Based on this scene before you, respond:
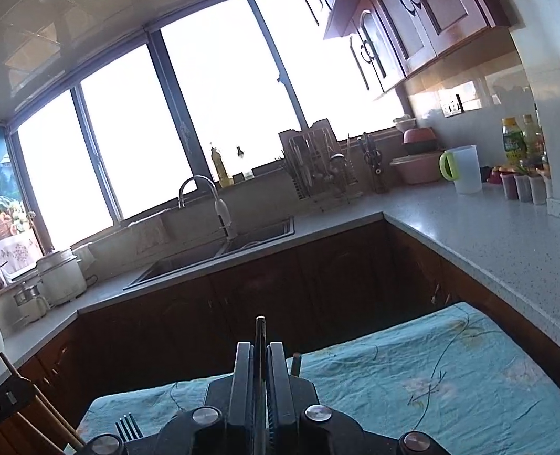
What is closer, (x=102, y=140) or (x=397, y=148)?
(x=397, y=148)

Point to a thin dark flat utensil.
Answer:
[261, 328]

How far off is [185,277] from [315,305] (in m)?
0.52

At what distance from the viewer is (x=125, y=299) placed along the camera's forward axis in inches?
49.40

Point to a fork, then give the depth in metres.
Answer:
(128,427), 0.431 metres

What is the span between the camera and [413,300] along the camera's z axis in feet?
3.33

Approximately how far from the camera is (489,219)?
71.7cm

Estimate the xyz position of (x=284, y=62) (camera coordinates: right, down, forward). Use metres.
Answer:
(0.040, -0.994, 1.769)

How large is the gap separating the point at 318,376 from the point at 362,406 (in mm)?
102

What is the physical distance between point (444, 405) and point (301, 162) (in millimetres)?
1288

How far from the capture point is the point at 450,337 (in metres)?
0.43

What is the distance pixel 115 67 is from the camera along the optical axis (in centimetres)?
178.2

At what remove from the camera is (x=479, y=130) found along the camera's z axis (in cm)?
114.3

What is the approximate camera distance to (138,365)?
1.31 meters

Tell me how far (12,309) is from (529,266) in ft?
7.07

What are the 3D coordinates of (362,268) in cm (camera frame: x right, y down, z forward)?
(31.3, 15.0, 119.2)

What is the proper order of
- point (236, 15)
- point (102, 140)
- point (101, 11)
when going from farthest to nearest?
point (102, 140)
point (236, 15)
point (101, 11)

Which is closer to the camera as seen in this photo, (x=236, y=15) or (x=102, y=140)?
(x=236, y=15)

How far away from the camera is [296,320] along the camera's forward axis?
1.25 m
